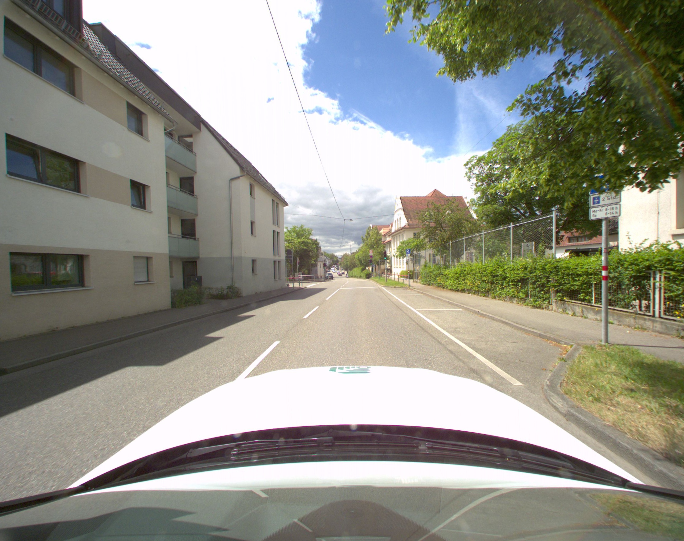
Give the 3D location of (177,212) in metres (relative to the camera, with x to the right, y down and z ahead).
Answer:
(-10.70, -3.52, 16.23)

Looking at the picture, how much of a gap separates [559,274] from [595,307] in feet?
4.86

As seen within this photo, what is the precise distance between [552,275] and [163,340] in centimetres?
1129

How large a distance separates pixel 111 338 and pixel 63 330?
7.60 ft

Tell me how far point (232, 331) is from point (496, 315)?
312 inches

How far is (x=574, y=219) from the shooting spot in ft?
88.8

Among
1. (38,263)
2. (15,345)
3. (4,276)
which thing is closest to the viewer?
(15,345)

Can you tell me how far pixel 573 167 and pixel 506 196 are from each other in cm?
86

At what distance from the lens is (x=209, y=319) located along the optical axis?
9.24 metres

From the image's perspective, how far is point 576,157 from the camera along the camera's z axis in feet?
8.15

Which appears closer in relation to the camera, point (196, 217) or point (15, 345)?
point (15, 345)

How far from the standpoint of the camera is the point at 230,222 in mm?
17252

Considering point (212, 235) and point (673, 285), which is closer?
point (673, 285)

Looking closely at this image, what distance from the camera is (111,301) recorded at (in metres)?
8.69

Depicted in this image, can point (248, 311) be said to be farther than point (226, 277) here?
No

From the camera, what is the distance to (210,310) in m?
10.7

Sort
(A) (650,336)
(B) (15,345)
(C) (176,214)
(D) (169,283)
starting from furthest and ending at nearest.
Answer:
(C) (176,214) → (D) (169,283) → (B) (15,345) → (A) (650,336)

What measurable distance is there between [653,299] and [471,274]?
7876 mm

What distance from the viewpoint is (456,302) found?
1119 cm

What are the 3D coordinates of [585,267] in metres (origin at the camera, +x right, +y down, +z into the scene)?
(6.33, -0.04, 6.80)

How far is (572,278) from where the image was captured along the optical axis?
7387 mm

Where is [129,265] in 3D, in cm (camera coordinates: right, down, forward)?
(-796, -12, 938)

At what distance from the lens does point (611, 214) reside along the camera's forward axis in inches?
182
